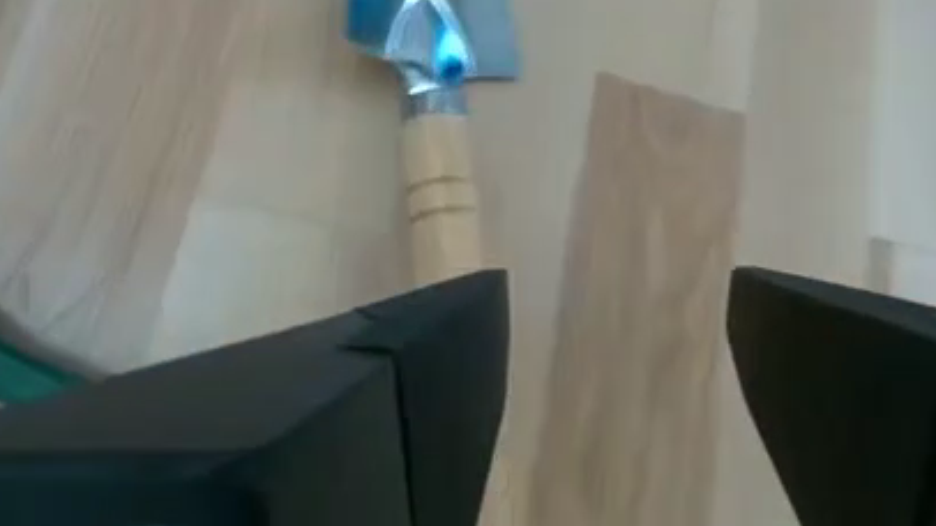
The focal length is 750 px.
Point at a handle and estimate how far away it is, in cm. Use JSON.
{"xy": [436, 132], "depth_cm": 17.2}
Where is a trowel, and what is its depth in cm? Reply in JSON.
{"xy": [429, 21], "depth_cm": 18.0}
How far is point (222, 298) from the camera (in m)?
0.16
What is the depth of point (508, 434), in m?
0.17
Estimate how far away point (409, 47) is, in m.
0.17
